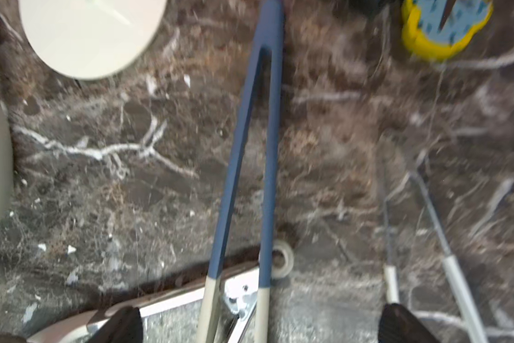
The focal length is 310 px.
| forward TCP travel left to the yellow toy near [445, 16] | 14.6 centimetres. |
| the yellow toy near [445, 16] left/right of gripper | Right. |
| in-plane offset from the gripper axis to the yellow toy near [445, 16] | 11.8 centimetres to the right / 6.9 centimetres up. |
